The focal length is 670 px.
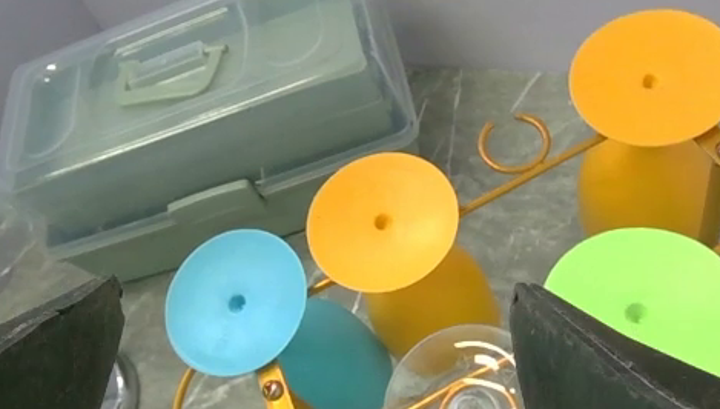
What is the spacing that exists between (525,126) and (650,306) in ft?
1.631

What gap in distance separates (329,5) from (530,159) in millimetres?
267

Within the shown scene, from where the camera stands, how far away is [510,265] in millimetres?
663

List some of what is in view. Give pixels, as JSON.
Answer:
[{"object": "wine glasses", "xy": [235, 302]}]

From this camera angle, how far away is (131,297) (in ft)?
2.577

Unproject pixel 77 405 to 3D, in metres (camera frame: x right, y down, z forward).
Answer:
(-0.053, 0.037, 0.122)

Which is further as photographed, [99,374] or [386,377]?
[386,377]

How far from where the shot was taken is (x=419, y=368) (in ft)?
0.921

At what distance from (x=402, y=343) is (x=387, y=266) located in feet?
0.360

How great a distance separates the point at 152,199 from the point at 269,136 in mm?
144

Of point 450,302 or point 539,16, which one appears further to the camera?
point 539,16

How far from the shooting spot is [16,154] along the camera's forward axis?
0.653 meters

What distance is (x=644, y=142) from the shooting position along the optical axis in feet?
1.017

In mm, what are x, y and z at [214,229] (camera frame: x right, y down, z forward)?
(-155, 27, 702)

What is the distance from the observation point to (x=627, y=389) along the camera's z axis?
89mm

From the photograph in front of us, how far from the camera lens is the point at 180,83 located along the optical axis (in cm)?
62.5

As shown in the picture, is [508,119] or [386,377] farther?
[508,119]

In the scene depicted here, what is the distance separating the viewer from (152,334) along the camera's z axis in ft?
2.456
